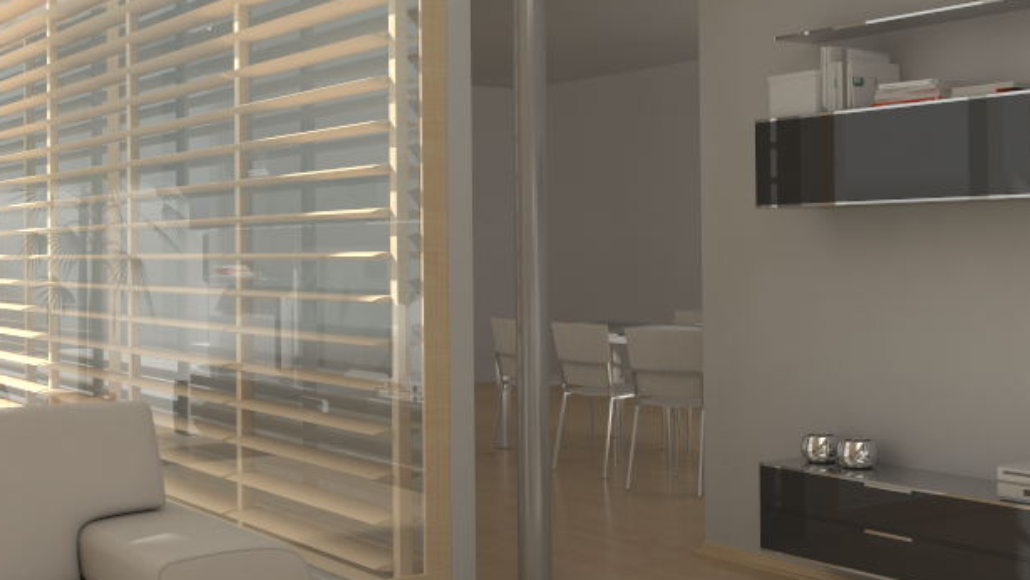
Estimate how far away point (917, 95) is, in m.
4.763
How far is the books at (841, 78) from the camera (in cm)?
507.4
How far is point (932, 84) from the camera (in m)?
4.761
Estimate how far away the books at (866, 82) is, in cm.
500.6
